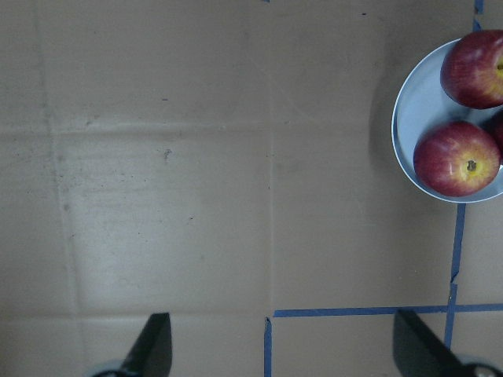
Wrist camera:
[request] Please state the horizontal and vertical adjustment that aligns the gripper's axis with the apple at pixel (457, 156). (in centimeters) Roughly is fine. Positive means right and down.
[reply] (19, -7)
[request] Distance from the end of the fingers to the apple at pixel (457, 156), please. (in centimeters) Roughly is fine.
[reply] 29
